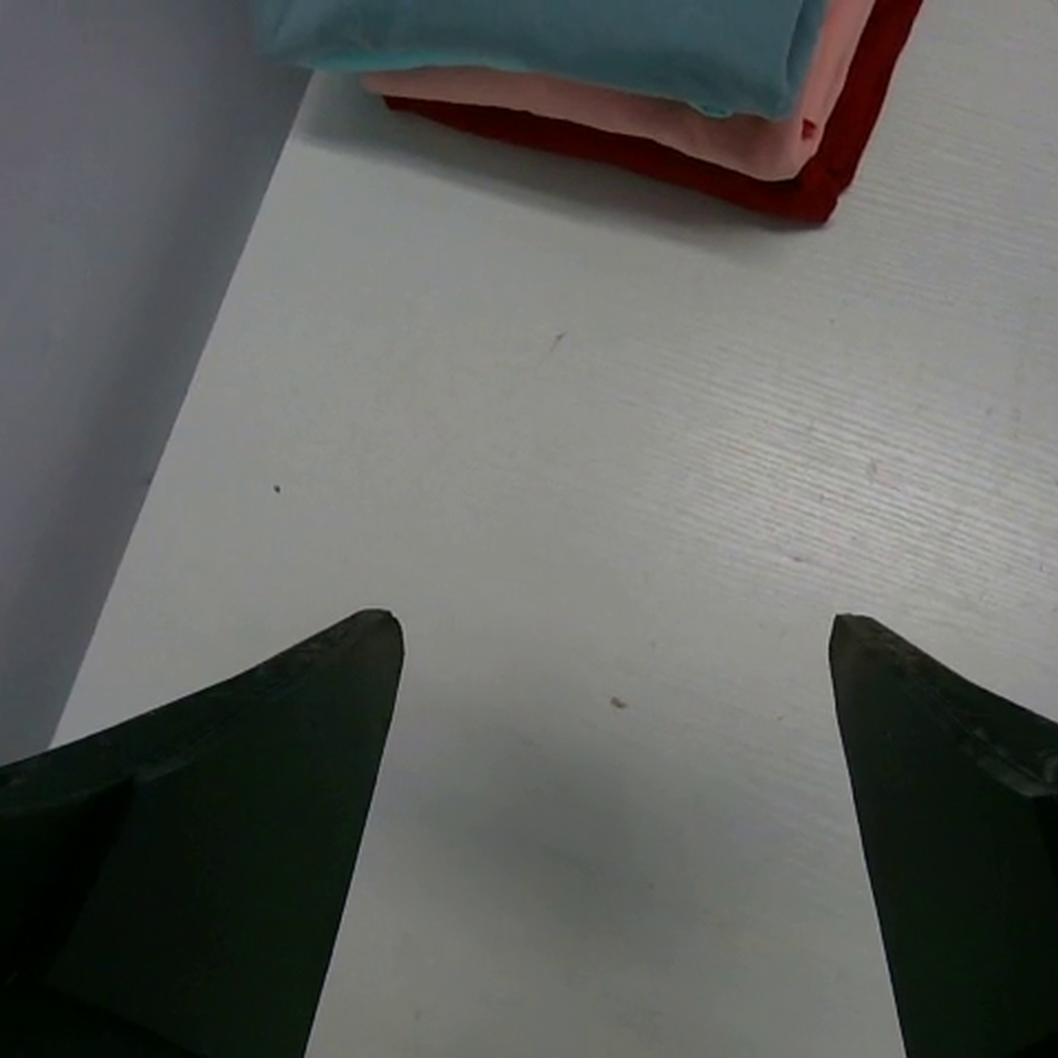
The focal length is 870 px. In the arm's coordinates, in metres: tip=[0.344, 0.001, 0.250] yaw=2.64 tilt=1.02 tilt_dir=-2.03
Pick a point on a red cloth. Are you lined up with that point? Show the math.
Red cloth: at (807, 197)
Where the gripper would land if lowered straight down: (667, 647)
Offset right in the picture ≈ 0.062 m
Offset up in the picture ≈ 0.195 m
Picture right, in the arm's axes = (cos(yaw), sin(yaw)) = (cos(2.64), sin(2.64)) = (-0.877, 0.481)
Picture up, in the arm's axes = (-sin(yaw), cos(yaw)) = (-0.481, -0.877)
Move = offset right × picture right + offset up × picture up = 0.062 × (-0.877, 0.481) + 0.195 × (-0.481, -0.877) = (-0.148, -0.141) m
Target = tip + move = (0.344, 0.001) + (-0.148, -0.141) = (0.196, -0.140) m
Distance to move = √((-0.148)² + (-0.141)²) = 0.204 m
Lined up (within 0.02 m)? 0.204 ≥ 0.02, so no
